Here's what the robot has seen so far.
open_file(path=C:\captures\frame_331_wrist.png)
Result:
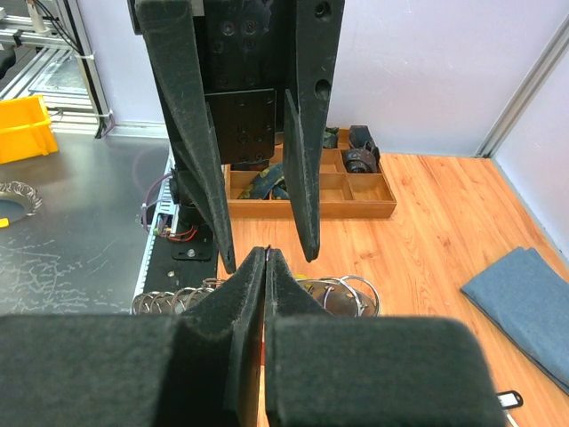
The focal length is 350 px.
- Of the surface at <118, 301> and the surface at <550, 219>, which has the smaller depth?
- the surface at <118, 301>
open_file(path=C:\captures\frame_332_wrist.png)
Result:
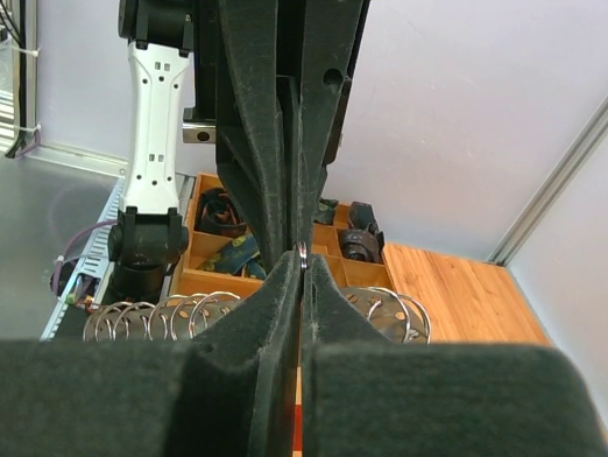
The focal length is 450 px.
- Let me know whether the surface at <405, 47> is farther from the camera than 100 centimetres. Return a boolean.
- false
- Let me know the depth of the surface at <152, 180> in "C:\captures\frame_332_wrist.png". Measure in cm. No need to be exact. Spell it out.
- fifty-three centimetres
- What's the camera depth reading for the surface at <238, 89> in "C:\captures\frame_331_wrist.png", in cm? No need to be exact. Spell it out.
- eighteen centimetres
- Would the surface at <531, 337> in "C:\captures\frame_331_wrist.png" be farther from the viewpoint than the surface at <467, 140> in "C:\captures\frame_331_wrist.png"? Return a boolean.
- false
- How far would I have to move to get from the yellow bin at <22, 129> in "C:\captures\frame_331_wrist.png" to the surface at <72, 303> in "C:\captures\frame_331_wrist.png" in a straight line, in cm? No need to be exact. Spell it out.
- forty centimetres
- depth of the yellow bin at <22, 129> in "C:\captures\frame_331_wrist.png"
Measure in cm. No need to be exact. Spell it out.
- seventy centimetres
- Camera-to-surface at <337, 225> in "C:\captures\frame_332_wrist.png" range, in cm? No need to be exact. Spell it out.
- eighty-seven centimetres
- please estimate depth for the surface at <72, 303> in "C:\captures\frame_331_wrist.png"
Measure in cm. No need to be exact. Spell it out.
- fifty-four centimetres
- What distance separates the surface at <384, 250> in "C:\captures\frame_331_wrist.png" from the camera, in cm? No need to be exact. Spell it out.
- sixty-eight centimetres
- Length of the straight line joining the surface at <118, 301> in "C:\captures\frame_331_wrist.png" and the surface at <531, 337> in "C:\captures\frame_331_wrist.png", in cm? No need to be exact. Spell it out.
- sixty-eight centimetres
